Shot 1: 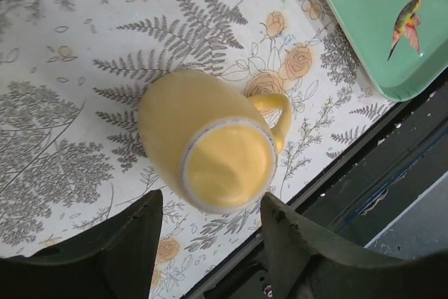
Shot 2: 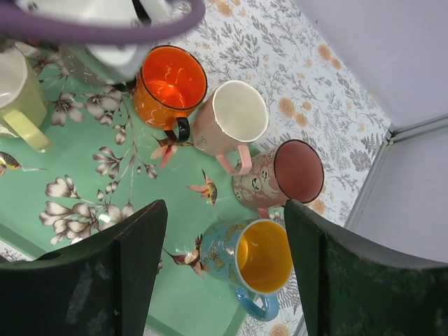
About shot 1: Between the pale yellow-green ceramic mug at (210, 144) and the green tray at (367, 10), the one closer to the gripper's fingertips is the pale yellow-green ceramic mug.
